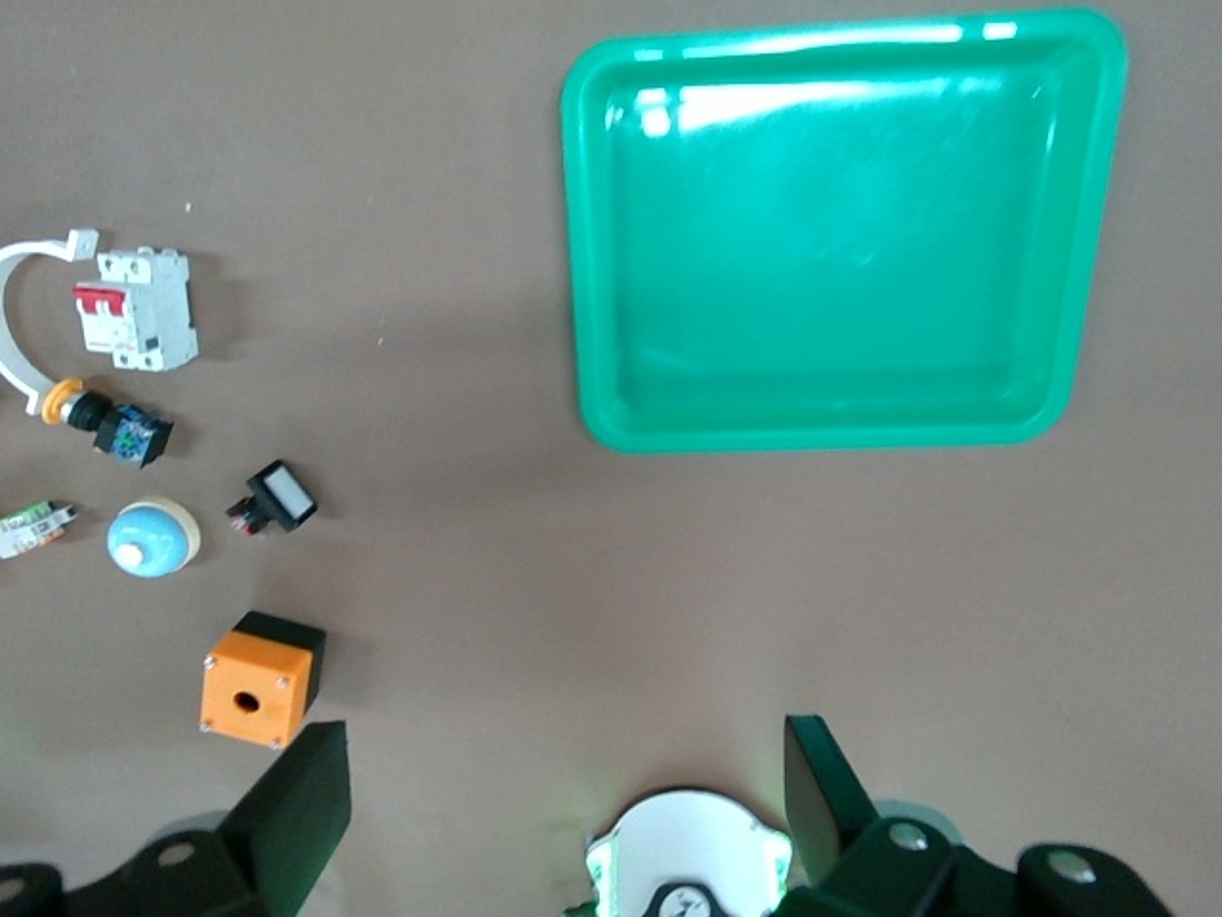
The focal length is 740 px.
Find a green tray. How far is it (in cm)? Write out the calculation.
Location: (833, 224)
Edges: (571, 252), (1099, 222)
Span in pixels = √((1099 − 571)² + (252 − 222)²) = 529 px
Real span ≈ 33.3 cm
Distance from the camera = focal length × real span ÷ span in pixels = 740 × 33.3 ÷ 529 = 46.6 cm
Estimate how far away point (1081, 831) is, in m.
0.658
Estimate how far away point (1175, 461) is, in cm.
53.0
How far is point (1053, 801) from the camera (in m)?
0.648
